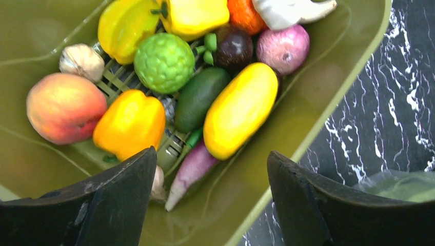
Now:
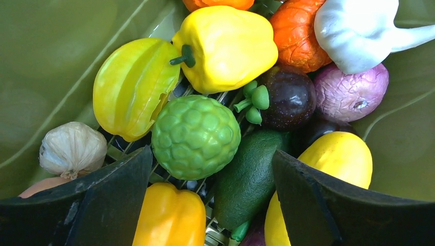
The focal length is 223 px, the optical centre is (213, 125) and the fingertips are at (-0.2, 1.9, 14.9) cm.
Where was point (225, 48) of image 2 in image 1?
[186, 2]
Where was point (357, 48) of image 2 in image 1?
[277, 10]
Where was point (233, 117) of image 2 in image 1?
[190, 50]
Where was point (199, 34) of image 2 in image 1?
out of view
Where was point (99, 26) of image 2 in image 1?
out of view
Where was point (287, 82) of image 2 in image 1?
[230, 32]
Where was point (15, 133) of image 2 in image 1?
[44, 43]
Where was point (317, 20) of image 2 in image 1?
out of view
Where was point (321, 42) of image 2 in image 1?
[255, 6]
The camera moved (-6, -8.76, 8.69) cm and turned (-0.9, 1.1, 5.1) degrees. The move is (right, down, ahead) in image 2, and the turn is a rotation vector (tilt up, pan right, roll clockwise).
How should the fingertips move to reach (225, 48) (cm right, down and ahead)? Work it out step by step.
Match in image 1: (186, 2)
Lens distortion: small
With the camera's turn undone = (186, 2) rotated by (0.9, -1.1, -5.1) degrees = (170, 0)
Shift in x = 170 - 225 = -55 px
Pixels from centre = 170 - 213 = -43 px
Depth = (focal length * move right - pixels from centre * move ahead) / shift = (223 * (-6) - (-43) * 8.69) / (-55) = (-1338 - (-373.67)) / (-55) = -964.33 / (-55) = 17.5 cm
Right of the camera = (x - centre x) * depth / focal length = (225 - 213) * 17.5 / 223 = 0.9 cm
Down from the camera = (y - centre y) * depth / focal length = (48 - 125) * 17.5 / 223 = -6.0 cm
From the fingertips = (right, down, depth) - fingertips = (0.9, -6.0, 17.5) - (-0.2, 1.9, 14.9) = (1.1, -7.9, 2.6) cm
Would closing now pinch that exact spot? no
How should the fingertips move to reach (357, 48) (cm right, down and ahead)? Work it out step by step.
Match in image 1: (277, 10)
Lens distortion: small
With the camera's turn undone = (277, 10) rotated by (0.9, -1.1, -5.1) degrees = (262, 1)
Shift in x = 262 - 357 = -95 px
Pixels from centre = 262 - 213 = 49 px
Depth = (focal length * move right - pixels from centre * move ahead) / shift = (223 * (-6) - 49 * 8.69) / (-95) = (-1338 - 425.81) / (-95) = -1763.81 / (-95) = 18.6 cm
Right of the camera ≈ 12.2 cm
Down from the camera ≈ -6.5 cm
From the fingertips = (right, down, depth) - fingertips = (12.2, -6.5, 18.6) - (-0.2, 1.9, 14.9) = (12.4, -8.4, 3.7) cm
Would closing now pinch that exact spot? no
